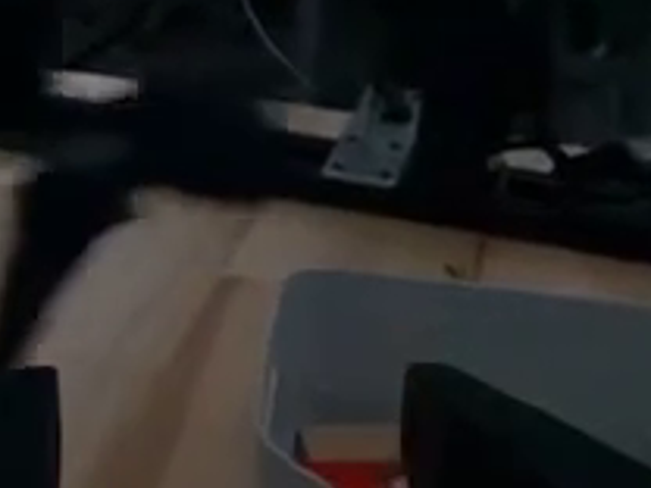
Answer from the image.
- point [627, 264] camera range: 67.1 cm.
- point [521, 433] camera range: 9.1 cm.
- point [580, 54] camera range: 344.1 cm.
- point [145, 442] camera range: 45.5 cm.
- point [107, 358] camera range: 50.9 cm.
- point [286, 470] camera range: 34.8 cm.
